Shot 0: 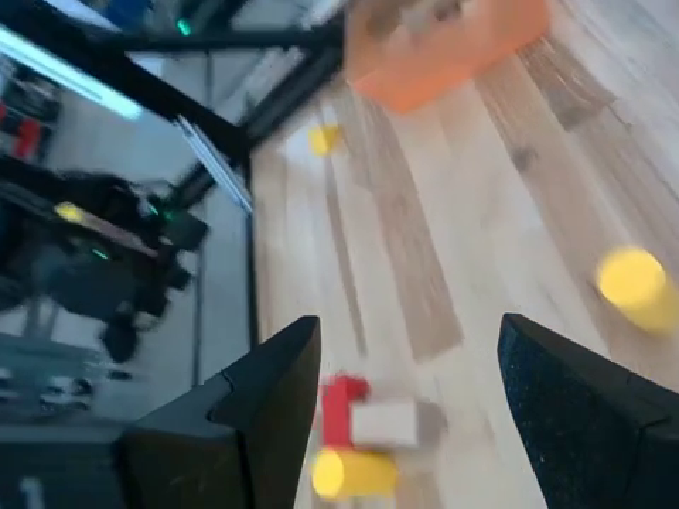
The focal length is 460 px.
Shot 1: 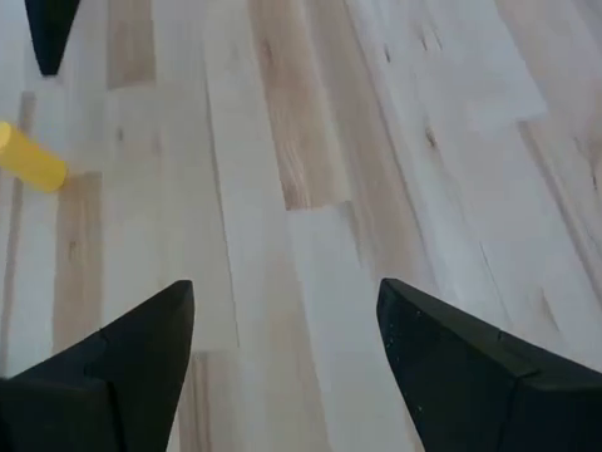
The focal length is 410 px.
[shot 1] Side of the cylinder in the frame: left.
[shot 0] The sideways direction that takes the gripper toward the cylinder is right.
